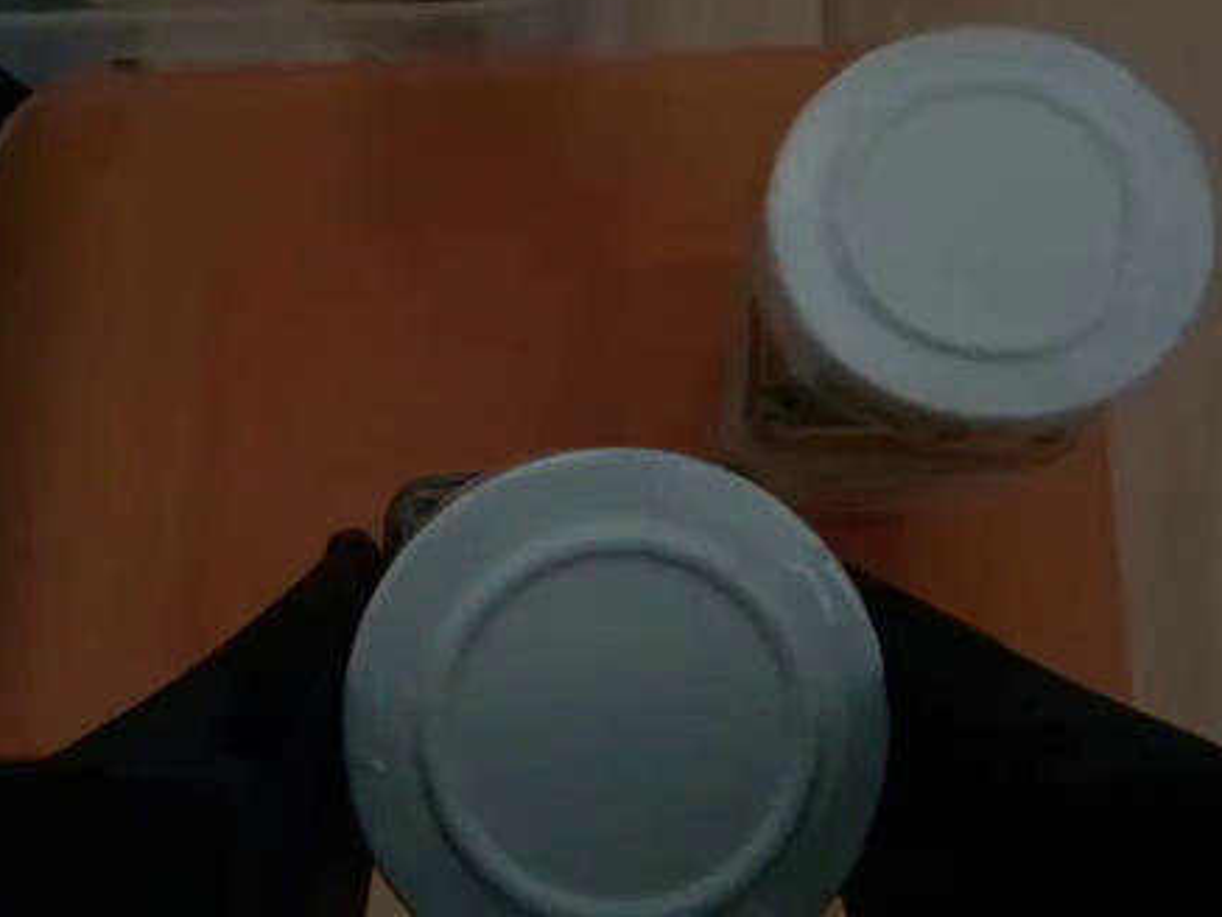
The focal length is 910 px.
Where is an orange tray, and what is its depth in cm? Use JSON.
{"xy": [353, 278], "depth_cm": 21.9}
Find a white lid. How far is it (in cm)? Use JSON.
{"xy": [994, 216], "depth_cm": 9.5}
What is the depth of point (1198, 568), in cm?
18.5
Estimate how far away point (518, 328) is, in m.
0.213
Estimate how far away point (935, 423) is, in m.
0.096
